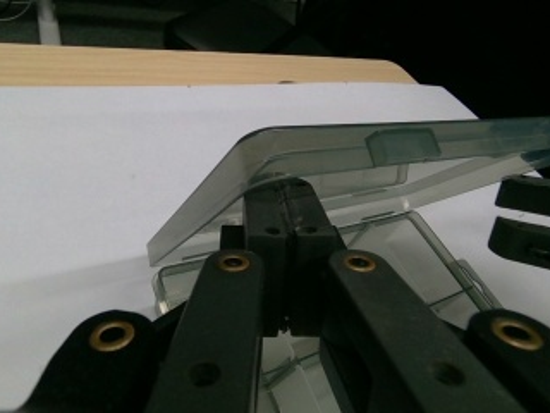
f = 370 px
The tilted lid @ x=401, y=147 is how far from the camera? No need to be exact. 10 centimetres
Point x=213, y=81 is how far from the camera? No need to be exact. 42 centimetres
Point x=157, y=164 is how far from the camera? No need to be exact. 28 centimetres
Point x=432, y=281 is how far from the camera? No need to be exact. 27 centimetres
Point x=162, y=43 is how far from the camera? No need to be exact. 157 centimetres
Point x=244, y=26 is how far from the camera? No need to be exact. 97 centimetres
